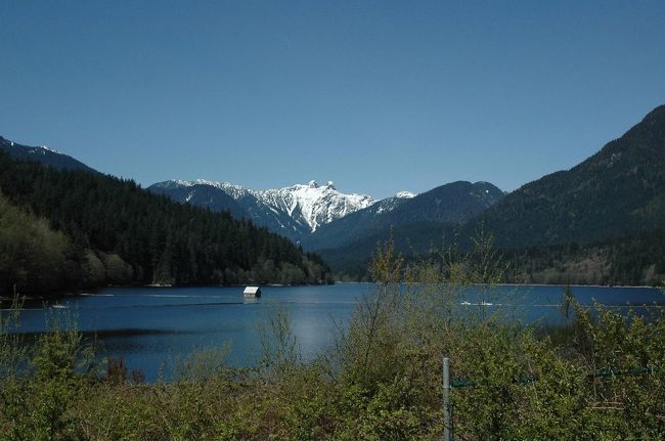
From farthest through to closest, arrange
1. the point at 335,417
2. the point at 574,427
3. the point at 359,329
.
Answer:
the point at 359,329, the point at 335,417, the point at 574,427

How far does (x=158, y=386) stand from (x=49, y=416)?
332 cm

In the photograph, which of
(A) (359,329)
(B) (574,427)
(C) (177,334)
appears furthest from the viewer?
(C) (177,334)

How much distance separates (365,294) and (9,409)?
5.23m

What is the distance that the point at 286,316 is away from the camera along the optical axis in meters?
10.7

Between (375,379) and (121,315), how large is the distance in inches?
2351

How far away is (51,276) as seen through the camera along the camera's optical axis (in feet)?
246

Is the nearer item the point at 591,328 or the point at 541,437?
the point at 541,437

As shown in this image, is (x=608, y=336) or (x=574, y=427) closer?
(x=574, y=427)

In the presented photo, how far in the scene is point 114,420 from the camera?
783 cm

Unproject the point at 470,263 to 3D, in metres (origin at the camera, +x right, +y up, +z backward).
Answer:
(2.50, -0.78, -11.10)

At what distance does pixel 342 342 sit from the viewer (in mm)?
9922

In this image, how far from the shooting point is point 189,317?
207 ft

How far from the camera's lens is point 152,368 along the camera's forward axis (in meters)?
28.7

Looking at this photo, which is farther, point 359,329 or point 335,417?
point 359,329

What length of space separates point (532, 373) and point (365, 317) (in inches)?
121

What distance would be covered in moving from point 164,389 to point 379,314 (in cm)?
361

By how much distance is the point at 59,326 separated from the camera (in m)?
11.6

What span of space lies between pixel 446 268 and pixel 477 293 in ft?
2.46

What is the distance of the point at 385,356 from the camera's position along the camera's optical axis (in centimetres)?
891

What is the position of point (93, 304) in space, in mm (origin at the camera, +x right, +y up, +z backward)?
(-29052, -10202, -74312)

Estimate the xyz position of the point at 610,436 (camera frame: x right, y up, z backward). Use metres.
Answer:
(2.25, -1.75, -4.96)

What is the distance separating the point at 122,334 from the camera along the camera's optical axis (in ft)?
154
